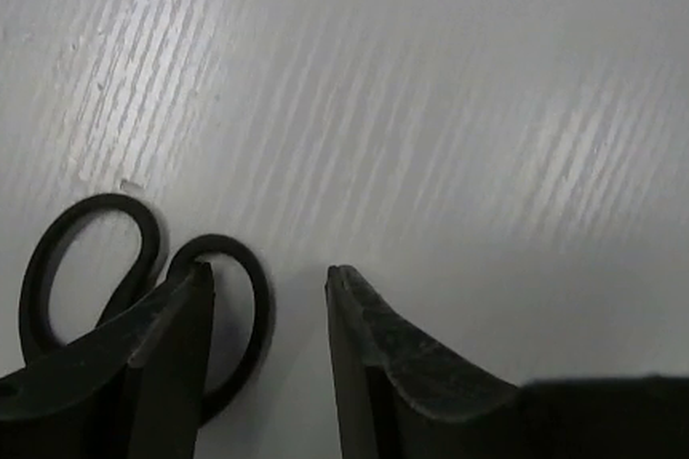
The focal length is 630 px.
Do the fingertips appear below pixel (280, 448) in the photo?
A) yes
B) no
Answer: B
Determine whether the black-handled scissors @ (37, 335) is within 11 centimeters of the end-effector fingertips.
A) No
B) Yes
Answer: B
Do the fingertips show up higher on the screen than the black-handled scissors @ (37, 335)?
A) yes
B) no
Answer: A
